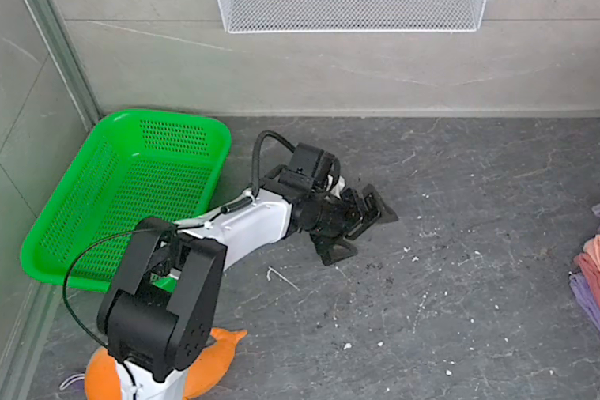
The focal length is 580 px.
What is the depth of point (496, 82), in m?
1.202
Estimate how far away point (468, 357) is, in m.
0.900
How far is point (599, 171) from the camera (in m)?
1.143
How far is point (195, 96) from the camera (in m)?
1.211
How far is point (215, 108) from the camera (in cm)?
126.8
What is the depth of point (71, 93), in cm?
117.2
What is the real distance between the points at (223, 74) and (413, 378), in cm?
69.1
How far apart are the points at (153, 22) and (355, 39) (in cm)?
38.3
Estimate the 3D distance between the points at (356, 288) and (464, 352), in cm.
20.1
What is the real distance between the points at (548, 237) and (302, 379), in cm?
50.2
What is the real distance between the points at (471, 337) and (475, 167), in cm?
35.7
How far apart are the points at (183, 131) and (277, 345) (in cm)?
45.0
